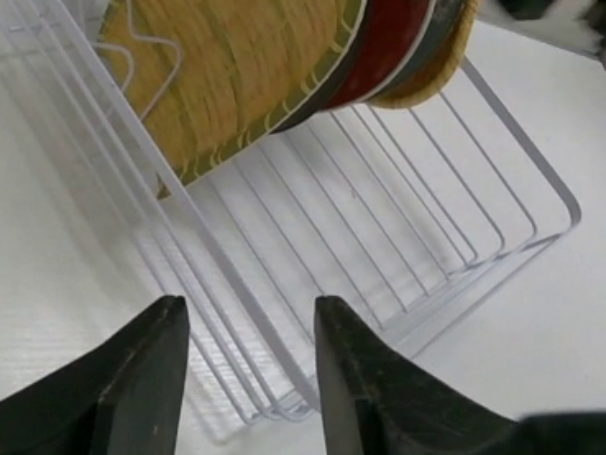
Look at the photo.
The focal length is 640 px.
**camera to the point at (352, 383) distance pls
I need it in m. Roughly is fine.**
About 0.09m

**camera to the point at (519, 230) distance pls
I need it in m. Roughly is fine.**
About 0.64m

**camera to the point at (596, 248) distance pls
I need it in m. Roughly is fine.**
About 0.70m

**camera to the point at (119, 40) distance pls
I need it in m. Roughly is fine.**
About 0.41m

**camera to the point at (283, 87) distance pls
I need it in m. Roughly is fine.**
About 0.33m

